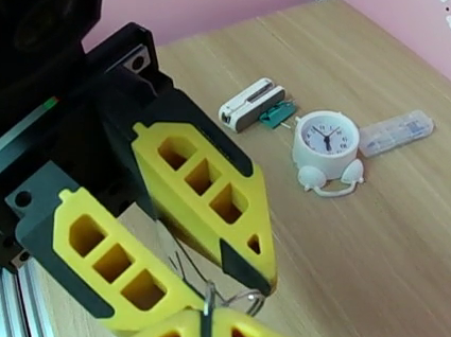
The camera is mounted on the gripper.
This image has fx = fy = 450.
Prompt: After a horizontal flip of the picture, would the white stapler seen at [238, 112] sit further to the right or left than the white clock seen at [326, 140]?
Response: Right.

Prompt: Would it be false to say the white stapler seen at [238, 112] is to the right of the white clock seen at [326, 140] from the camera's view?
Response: Yes.

